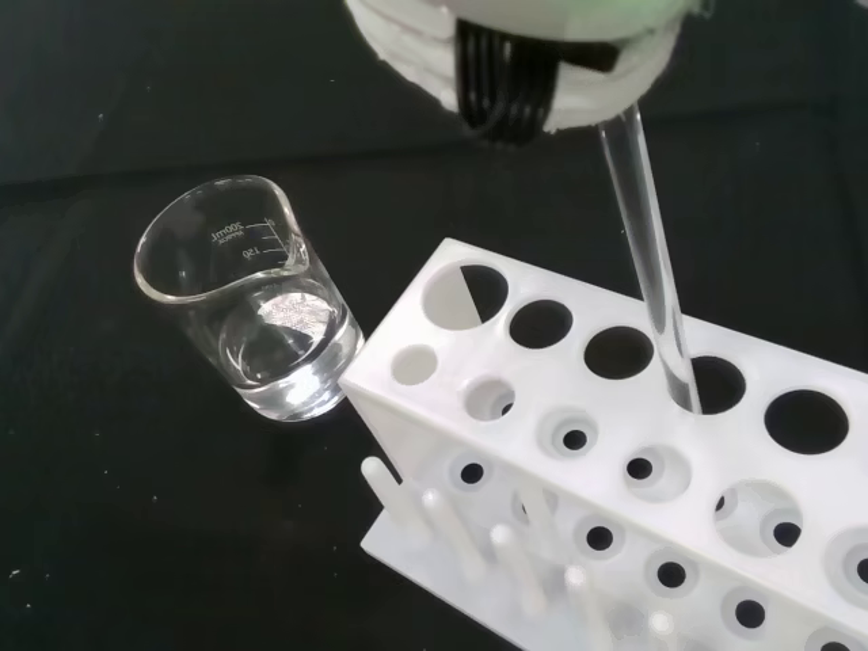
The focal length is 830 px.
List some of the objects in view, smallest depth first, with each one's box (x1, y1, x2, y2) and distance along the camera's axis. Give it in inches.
white test tube rack: [342, 240, 868, 651]; 12.7 in
glass beaker: [133, 176, 363, 420]; 15.0 in

